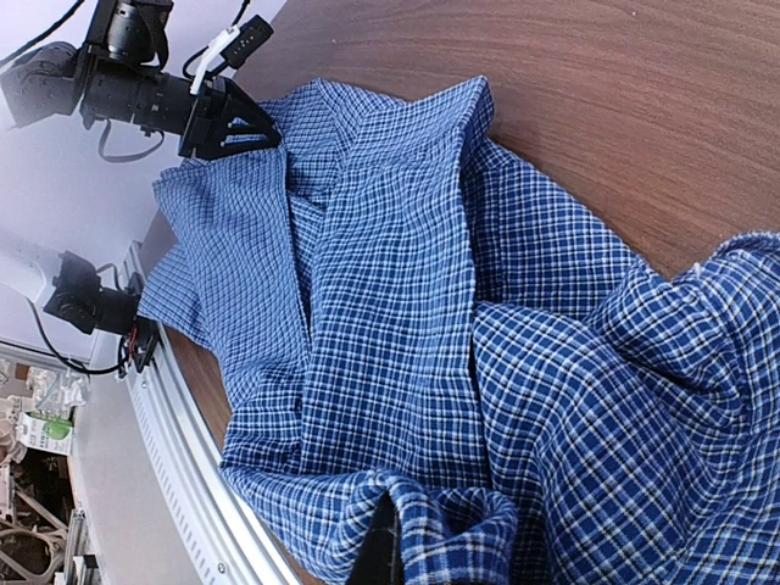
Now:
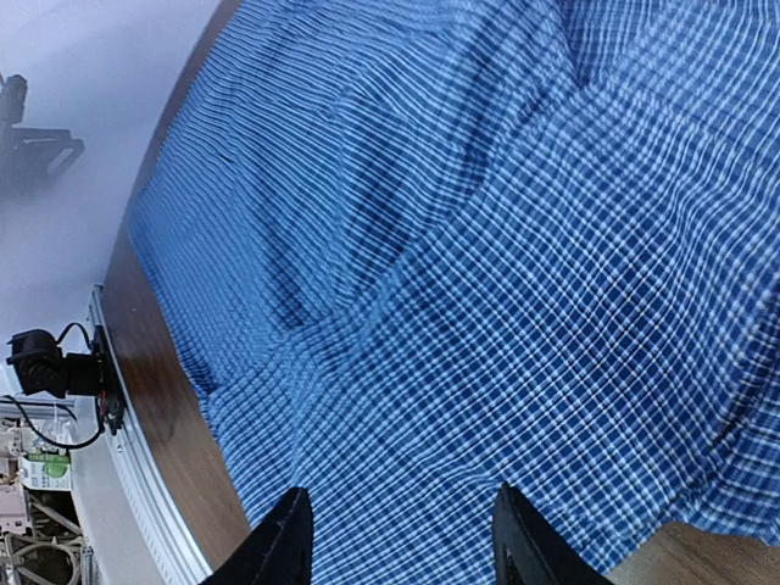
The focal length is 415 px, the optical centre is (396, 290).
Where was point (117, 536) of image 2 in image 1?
[120, 488]
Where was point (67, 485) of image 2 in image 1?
[66, 449]
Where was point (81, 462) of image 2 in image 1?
[85, 425]
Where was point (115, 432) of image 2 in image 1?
[141, 368]
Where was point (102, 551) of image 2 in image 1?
[97, 512]
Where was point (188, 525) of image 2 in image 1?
[219, 442]
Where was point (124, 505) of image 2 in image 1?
[137, 446]
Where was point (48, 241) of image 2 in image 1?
[97, 188]
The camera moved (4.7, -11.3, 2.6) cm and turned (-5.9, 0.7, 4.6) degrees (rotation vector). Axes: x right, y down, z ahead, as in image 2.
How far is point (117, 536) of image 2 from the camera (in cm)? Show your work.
In image 1: (120, 488)
Lens distortion: too large to triangulate
Estimated depth ≈ 46.3 cm
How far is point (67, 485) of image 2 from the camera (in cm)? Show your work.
In image 1: (66, 449)
Lens distortion: too large to triangulate
Estimated depth ≈ 69.0 cm
